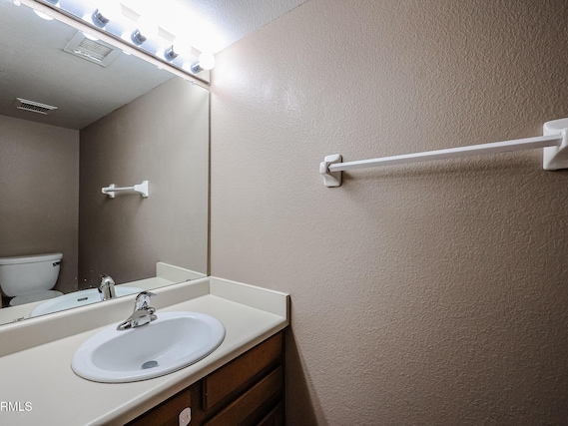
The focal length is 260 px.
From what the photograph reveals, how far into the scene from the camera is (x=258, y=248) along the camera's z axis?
1200 millimetres

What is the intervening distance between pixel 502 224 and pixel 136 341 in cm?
126

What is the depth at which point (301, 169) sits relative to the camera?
1.07 metres

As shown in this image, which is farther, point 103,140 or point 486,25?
point 103,140

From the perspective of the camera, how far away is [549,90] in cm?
65

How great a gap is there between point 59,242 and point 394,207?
1.27 m

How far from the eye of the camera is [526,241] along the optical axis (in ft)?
2.24

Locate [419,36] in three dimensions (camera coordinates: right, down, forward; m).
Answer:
(0.43, -0.56, 0.82)

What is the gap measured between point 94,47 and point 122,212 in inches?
26.9

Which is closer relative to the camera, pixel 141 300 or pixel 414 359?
pixel 414 359

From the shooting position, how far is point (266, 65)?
118 cm

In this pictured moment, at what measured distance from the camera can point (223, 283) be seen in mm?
1321

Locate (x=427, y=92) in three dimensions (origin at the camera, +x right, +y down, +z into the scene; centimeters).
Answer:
(45, -38, 81)

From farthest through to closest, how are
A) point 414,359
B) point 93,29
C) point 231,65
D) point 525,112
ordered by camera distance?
1. point 231,65
2. point 93,29
3. point 414,359
4. point 525,112

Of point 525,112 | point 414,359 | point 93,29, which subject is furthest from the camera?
point 93,29

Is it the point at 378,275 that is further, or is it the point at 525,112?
the point at 378,275

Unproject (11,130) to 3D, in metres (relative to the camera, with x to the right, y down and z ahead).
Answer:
(-0.91, -0.28, 0.84)

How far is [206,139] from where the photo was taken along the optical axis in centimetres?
140

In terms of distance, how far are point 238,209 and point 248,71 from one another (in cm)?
67

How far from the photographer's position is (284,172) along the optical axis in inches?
44.0

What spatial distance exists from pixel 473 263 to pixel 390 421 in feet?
1.97

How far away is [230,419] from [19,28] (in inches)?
59.1

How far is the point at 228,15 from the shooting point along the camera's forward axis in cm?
112
